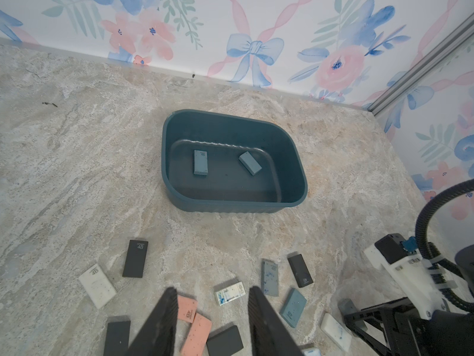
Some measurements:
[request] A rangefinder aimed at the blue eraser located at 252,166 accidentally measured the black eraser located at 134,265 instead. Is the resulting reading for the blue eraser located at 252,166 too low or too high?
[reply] Too low.
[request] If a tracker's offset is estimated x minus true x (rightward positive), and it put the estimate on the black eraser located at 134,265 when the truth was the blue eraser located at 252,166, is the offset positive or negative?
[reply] Negative.
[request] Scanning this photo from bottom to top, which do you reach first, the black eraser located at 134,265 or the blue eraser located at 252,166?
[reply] The black eraser.
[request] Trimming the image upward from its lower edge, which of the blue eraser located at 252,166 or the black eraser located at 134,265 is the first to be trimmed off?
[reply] The black eraser.
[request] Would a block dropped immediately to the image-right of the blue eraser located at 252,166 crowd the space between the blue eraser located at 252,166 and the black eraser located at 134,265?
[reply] No.
